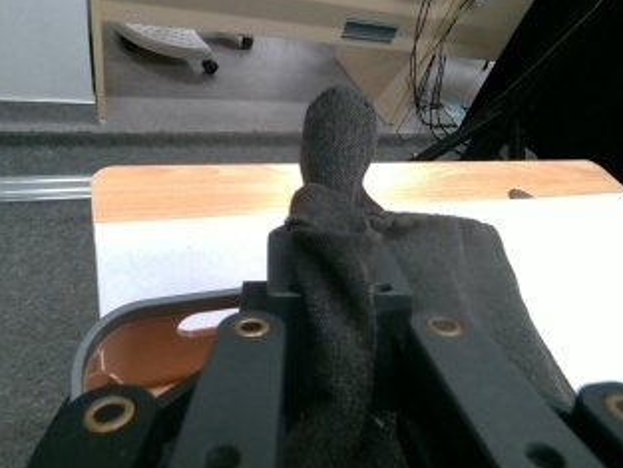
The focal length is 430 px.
(1) What is the distance between the camera and the point at 66,106?
a: 263 centimetres
b: 126 centimetres
Solution: b: 126 centimetres
(2) How far is it from the point at 478,447 over to the point at 610,228?
a: 66 centimetres
b: 41 centimetres
Solution: a: 66 centimetres
(3) What's the camera's distance to the point at 610,228?
a: 35 centimetres
b: 60 centimetres
c: 20 centimetres
d: 102 centimetres
Solution: b: 60 centimetres
(4) Along the viewing direction, how far away is the point at 478,447?
a: 19 centimetres
b: 10 centimetres
c: 5 centimetres
d: 35 centimetres
Solution: c: 5 centimetres
